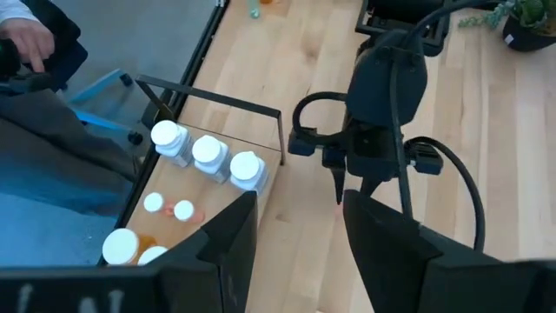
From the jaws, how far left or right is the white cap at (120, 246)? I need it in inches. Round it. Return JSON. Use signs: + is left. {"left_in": 9}
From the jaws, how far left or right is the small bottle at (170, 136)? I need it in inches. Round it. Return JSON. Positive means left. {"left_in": 6}
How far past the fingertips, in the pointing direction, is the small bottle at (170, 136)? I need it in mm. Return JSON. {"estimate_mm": 288}
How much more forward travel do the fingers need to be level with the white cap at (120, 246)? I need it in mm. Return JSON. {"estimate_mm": 205}
